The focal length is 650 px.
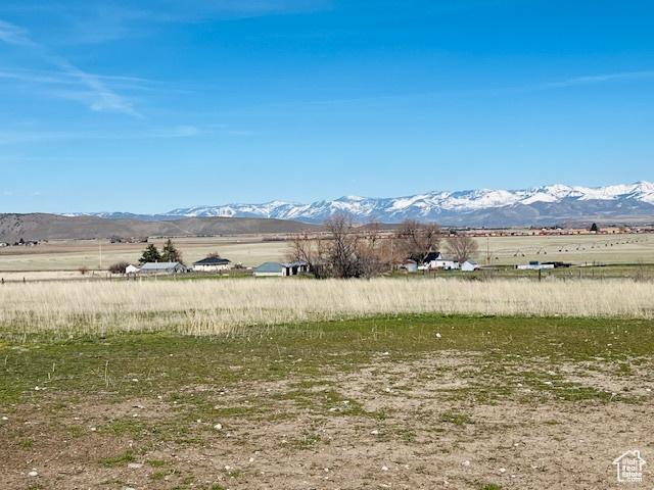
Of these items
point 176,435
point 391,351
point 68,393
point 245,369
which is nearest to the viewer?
point 176,435

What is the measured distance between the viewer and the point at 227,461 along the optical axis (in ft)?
27.1

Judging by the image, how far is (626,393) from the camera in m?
11.8

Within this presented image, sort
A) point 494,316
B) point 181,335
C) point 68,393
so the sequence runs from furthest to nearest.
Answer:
point 494,316, point 181,335, point 68,393

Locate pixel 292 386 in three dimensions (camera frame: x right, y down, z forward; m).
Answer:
(-0.67, 2.76, 12.73)

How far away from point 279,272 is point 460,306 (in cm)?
5008

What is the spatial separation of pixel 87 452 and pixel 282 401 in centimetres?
365

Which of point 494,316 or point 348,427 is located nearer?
point 348,427

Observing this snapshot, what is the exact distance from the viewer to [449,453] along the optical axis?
8.52m

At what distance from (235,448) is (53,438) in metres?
2.71

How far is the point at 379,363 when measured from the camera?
603 inches

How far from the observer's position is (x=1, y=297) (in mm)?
33906

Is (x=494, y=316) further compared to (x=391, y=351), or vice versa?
(x=494, y=316)

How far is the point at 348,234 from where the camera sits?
184 ft

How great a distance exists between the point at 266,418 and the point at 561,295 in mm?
22467

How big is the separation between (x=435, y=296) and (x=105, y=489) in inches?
1004

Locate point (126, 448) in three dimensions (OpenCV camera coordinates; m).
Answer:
(-2.72, 2.77, 8.86)

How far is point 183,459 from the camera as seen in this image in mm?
8352

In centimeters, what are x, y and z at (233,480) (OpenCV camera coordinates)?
(-110, 276, 765)

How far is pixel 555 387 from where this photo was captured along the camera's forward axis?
1238cm

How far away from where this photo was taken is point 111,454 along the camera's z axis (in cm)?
859

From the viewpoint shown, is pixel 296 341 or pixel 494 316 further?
pixel 494 316

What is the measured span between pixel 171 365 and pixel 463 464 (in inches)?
347
